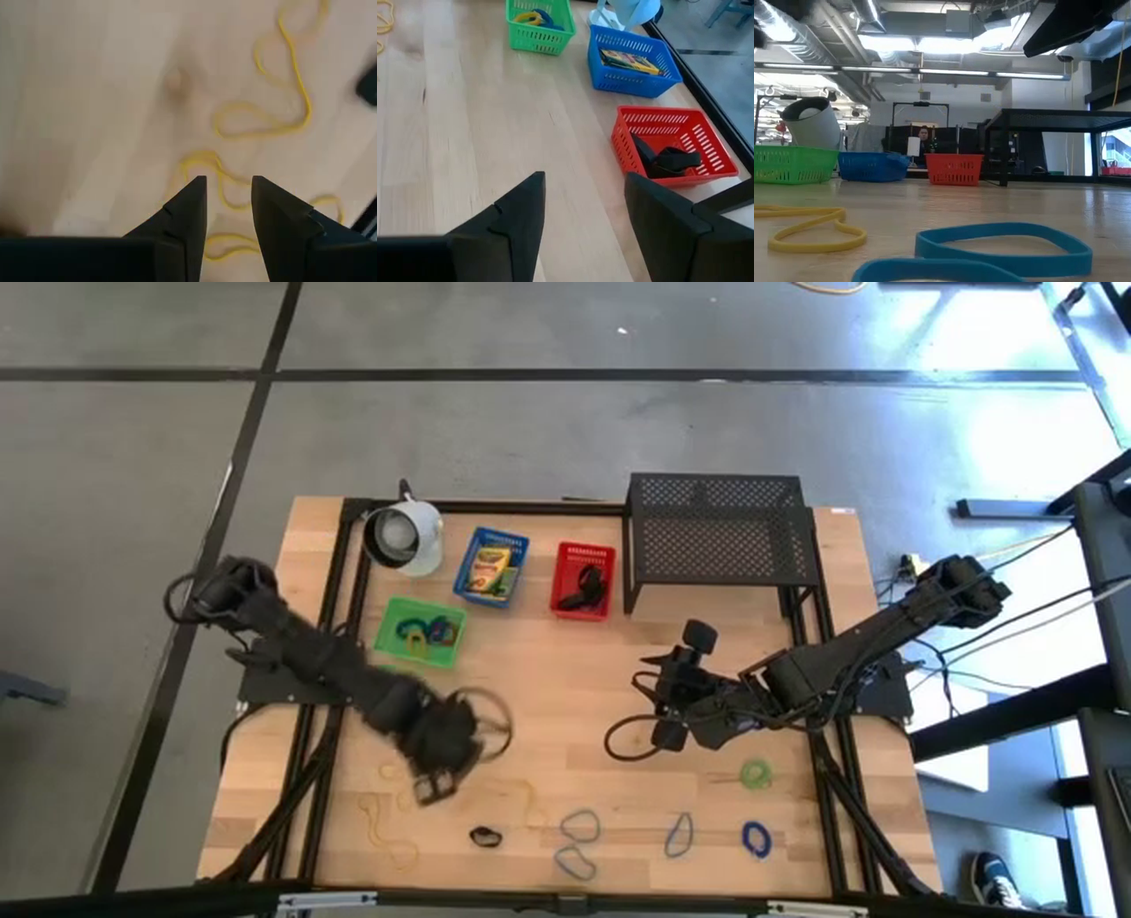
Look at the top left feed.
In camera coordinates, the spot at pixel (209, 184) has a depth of 22.9 cm.
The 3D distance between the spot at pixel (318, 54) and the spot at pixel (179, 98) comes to 11.1 cm.
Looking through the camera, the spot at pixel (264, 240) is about 8.6 cm away.
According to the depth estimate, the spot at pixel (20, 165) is 22.1 cm from the camera.
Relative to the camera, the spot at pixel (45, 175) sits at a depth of 22.4 cm.
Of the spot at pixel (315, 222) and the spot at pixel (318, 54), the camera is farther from the spot at pixel (318, 54).
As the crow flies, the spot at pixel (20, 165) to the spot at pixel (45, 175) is 2.1 cm.
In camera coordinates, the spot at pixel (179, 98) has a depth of 20.0 cm.
